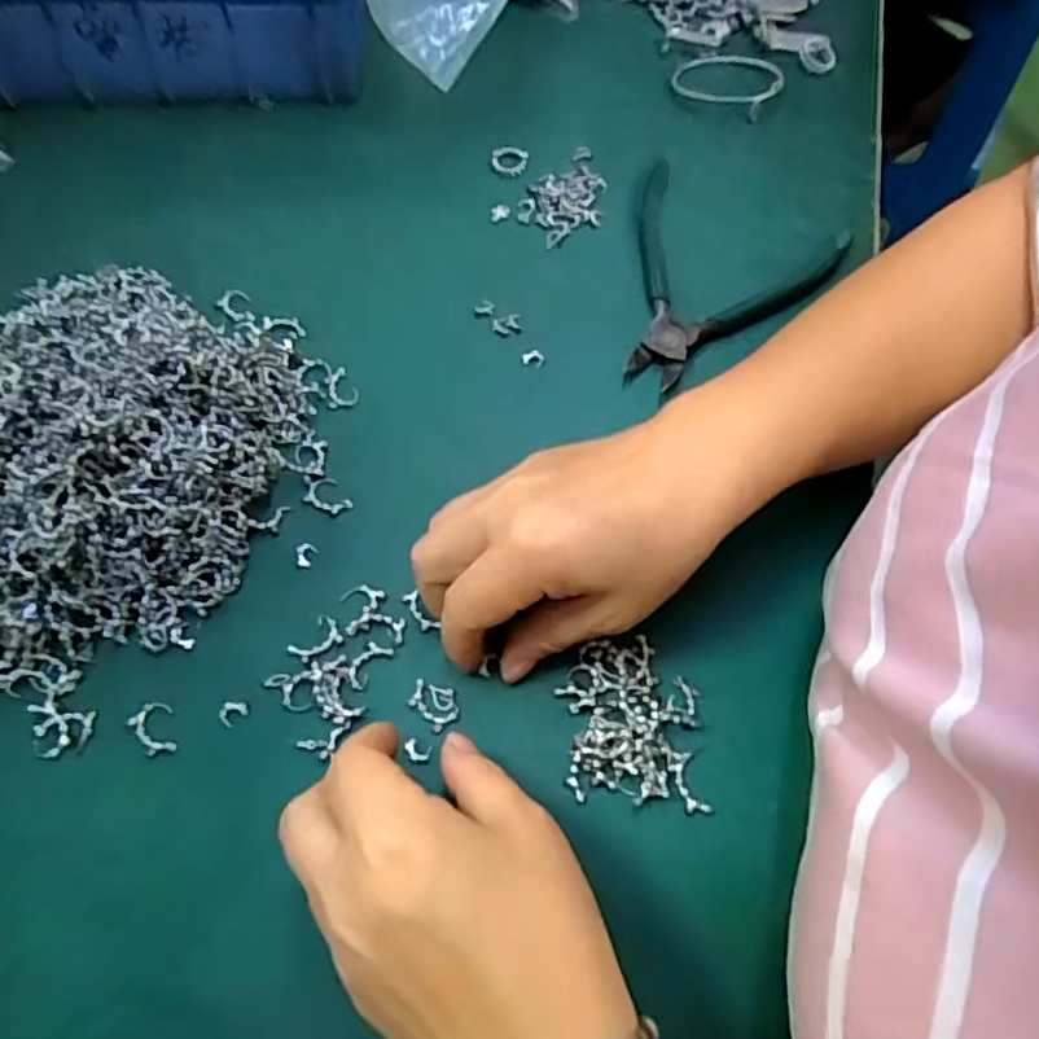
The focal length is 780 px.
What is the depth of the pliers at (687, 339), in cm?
40.8
